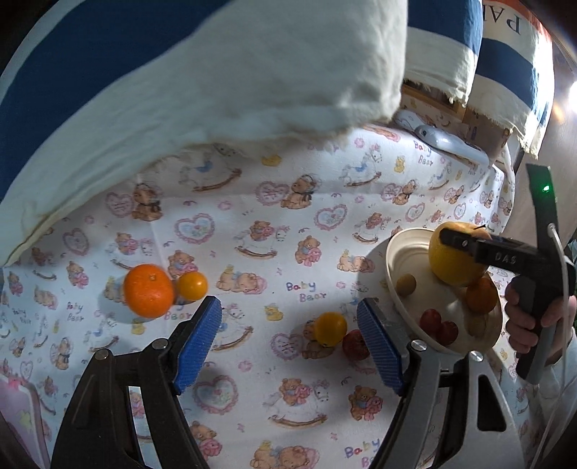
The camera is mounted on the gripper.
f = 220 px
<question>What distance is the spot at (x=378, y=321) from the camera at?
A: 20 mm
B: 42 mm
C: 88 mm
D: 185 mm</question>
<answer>C</answer>
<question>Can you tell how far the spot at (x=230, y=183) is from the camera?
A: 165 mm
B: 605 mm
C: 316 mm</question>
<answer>A</answer>
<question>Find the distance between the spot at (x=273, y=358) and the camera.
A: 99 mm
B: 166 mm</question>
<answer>B</answer>
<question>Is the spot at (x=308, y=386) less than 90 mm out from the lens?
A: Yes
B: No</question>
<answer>B</answer>
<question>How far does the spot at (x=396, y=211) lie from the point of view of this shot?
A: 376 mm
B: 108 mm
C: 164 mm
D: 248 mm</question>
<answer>D</answer>
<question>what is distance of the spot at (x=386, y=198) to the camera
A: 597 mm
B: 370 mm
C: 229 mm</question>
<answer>C</answer>
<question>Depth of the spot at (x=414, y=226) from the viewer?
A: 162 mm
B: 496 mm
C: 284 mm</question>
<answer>C</answer>
